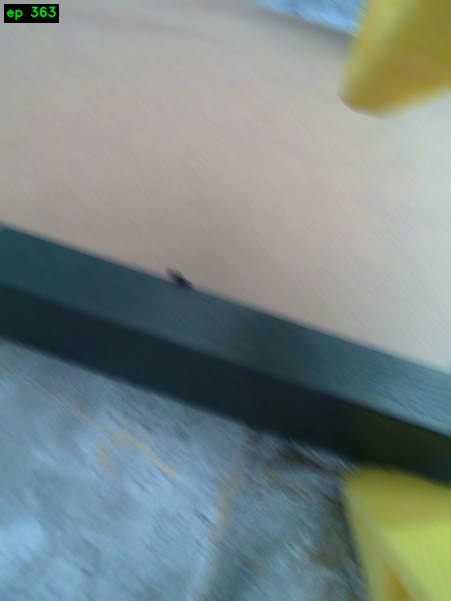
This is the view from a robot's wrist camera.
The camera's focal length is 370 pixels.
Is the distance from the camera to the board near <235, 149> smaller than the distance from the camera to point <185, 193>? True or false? False.
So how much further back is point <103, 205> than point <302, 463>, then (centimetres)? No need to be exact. 5
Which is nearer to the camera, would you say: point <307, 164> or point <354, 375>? point <354, 375>
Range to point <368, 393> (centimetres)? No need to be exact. 9
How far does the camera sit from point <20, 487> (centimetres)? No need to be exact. 8
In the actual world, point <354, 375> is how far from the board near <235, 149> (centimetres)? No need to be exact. 14
